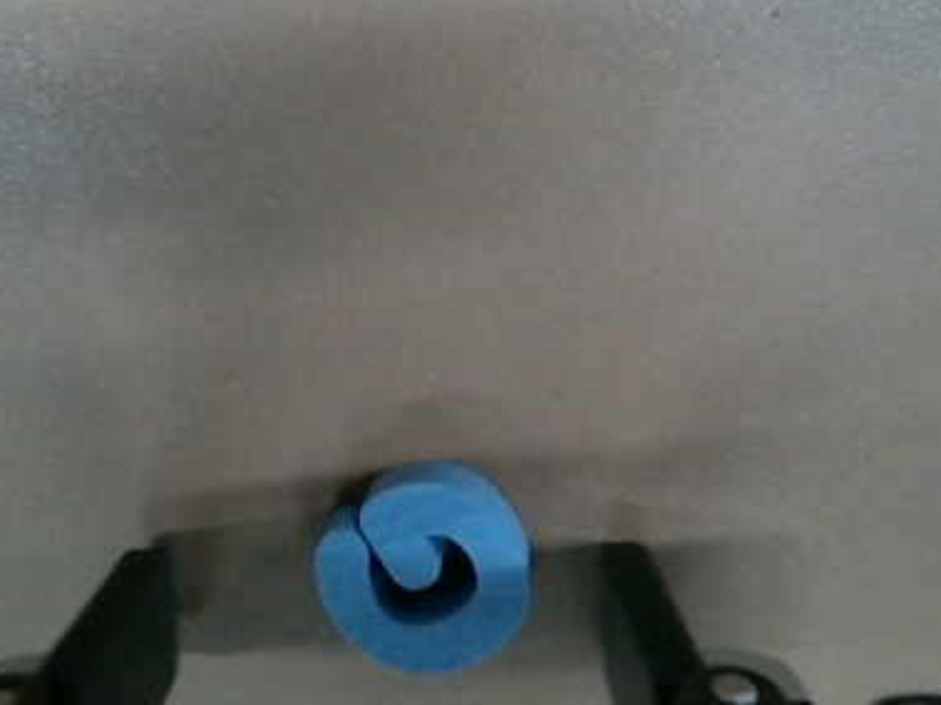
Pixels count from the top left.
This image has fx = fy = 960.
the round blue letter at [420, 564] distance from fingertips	1 in
